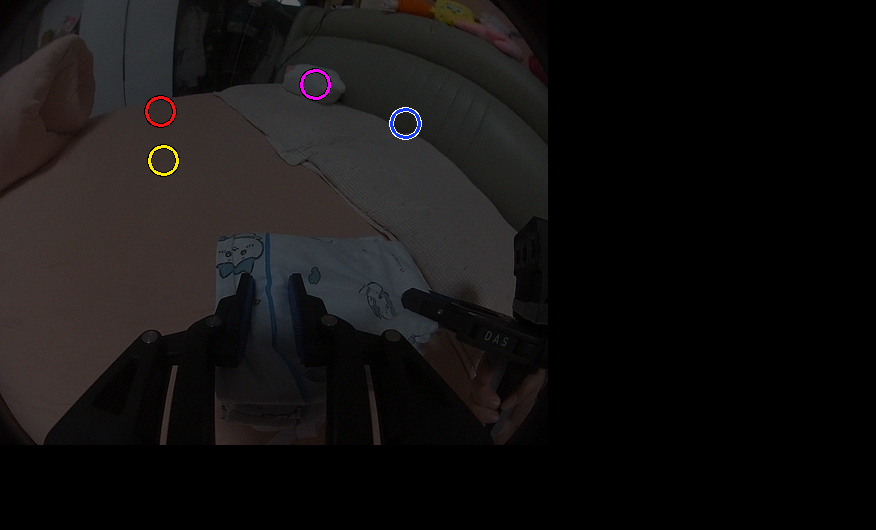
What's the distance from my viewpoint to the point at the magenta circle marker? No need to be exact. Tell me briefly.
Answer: Somewhere near 23 inches.
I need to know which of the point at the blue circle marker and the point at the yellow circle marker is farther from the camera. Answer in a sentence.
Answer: The point at the blue circle marker is the farther one.
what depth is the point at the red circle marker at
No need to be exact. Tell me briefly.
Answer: Somewhere near 23 inches.
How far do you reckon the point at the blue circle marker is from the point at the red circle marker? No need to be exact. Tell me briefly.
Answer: About 32 inches.
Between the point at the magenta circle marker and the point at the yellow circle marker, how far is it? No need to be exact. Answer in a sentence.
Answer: My estimate is 22 inches.
